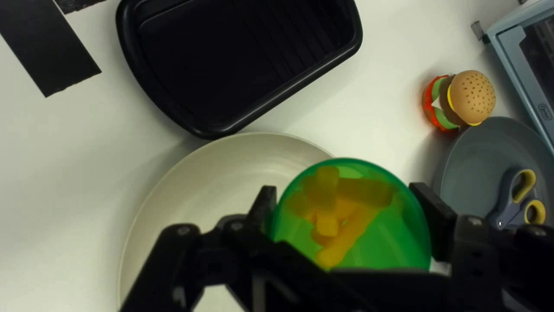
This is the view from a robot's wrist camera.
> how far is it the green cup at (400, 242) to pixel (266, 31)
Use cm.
Around 27.7cm.
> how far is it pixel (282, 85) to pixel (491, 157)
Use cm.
Around 32.5cm.
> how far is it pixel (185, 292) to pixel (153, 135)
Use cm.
Around 22.7cm.
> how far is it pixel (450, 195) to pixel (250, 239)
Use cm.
Around 37.9cm.
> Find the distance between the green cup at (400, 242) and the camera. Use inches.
Around 5.3in.
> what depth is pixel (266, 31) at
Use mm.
Around 343mm.
